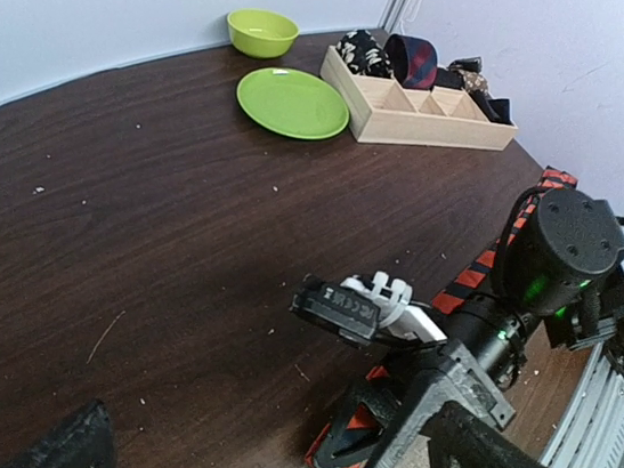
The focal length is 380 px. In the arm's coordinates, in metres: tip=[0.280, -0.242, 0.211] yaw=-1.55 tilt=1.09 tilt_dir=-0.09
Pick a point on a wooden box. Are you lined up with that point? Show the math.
Wooden box: pixel (389, 114)
Going straight down, the gripper lands at: (217, 460)
Error right in the picture: about 0.180 m
Error up in the picture: about 0.380 m
Picture right, in the arm's axes = (cos(yaw), sin(yaw)) = (cos(-1.55), sin(-1.55)) = (0.021, -1.000)
Picture up, in the arm's axes = (-sin(yaw), cos(yaw)) = (1.000, 0.021)
Move = error right * picture right + error up * picture up = 0.180 * (0.021, -1.000) + 0.380 * (1.000, 0.021) = (0.384, -0.172) m
Goal = tip + move = (0.280, -0.242) + (0.384, -0.172) = (0.664, -0.414) m
Length of the move = sqrt(0.384^2 + (-0.172)^2) = 0.421 m
Lined up (within 0.02 m)? 0.421 >= 0.02, so no
